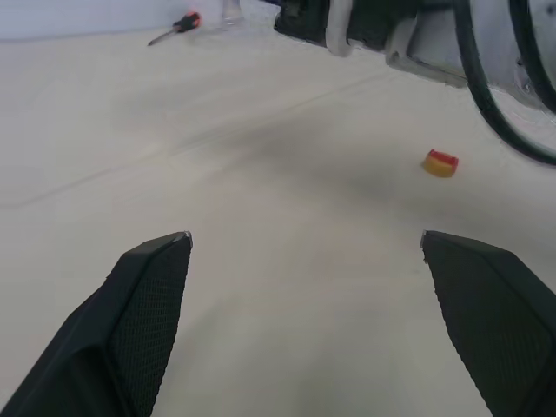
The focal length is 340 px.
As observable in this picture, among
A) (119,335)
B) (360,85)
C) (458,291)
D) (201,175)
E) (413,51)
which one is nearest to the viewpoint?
(119,335)

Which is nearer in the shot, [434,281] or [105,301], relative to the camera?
[105,301]

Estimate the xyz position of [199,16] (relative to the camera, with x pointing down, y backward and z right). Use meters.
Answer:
(-0.383, -0.671, -0.158)

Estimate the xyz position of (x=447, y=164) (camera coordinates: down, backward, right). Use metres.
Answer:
(-0.041, -0.315, 0.157)

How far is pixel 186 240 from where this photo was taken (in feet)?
0.327

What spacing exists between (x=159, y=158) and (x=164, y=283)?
244mm

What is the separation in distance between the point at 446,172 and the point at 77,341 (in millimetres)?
328

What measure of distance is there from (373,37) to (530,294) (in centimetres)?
16.9

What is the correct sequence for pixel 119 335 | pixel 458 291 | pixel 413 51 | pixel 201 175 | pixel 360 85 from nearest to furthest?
pixel 119 335 < pixel 458 291 < pixel 413 51 < pixel 201 175 < pixel 360 85

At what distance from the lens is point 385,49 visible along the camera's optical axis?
0.635 ft

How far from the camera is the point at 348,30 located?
0.626 feet

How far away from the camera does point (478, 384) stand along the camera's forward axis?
0.248 ft

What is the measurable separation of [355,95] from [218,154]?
0.240 metres

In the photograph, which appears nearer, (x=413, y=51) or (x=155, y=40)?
(x=413, y=51)

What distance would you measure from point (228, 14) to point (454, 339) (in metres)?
0.799

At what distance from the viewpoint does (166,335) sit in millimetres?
80

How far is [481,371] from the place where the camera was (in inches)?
2.92

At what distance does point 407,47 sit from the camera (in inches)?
7.27

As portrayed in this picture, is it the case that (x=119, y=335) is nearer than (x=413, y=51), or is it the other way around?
(x=119, y=335)

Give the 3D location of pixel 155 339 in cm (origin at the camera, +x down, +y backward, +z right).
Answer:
(2.8, -7.3, -2.7)

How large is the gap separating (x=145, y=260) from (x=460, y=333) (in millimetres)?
76

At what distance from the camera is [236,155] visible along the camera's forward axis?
1.043ft

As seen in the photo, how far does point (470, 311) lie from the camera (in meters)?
0.079
